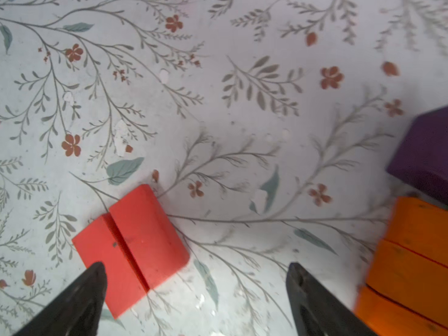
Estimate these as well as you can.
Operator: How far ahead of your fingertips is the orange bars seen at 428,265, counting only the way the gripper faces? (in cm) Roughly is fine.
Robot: Around 2 centimetres to go.
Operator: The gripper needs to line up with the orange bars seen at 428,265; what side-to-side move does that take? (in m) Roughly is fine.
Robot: Probably 0.13 metres right.
